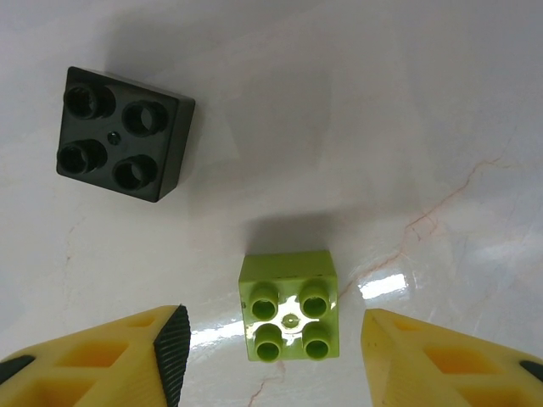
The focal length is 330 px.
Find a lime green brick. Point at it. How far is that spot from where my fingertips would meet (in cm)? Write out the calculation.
Where the fingertips would meet: pixel (274, 322), depth: about 9.4 cm
Lime green brick: pixel (287, 288), depth: about 10.6 cm
Ahead = object depth - fingertip depth = 10.6 - 9.4 = 1.2 cm
Right of the fingertips: about 0.4 cm
Down from the fingertips: about -0.7 cm
Distance = sqrt(ahead^2 + right^2 + down^2) = sqrt(1.2^2 + 0.4^2 + (-0.7)^2) = 1.4 cm
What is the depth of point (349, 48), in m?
0.102
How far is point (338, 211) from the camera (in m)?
0.117
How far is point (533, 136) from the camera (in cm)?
10.7
